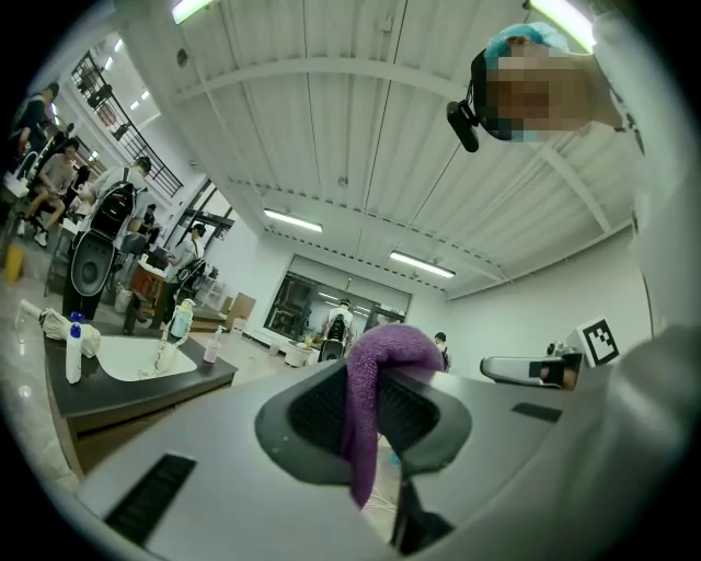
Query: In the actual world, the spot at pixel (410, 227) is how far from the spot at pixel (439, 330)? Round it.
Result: 3.2 m
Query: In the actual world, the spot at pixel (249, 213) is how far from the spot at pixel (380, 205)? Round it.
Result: 3.2 m
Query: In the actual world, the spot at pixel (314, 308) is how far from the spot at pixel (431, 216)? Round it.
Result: 3.5 m
